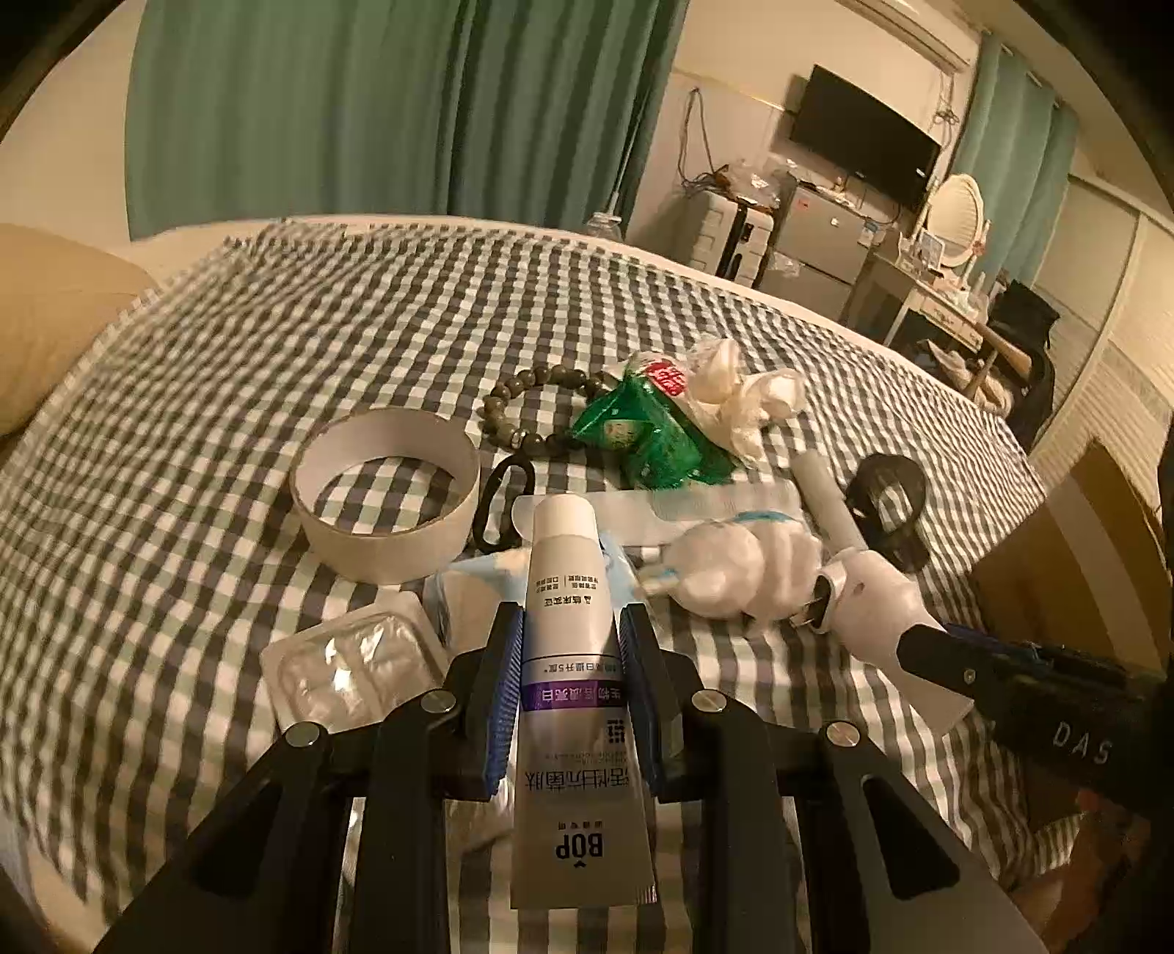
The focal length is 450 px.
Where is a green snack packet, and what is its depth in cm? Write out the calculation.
Position in the image: (666, 452)
Edge pixels: (603, 396), (685, 482)
Size in pixels = √((685 - 603)² + (482 - 396)²) = 119 px
True size ≈ 6.2 cm
Depth = focal length · true size / size in pixels = 450 · 6.2 / 119 = 23.4 cm
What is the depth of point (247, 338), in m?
0.253
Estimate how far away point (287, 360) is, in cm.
24.5
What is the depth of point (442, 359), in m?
0.270
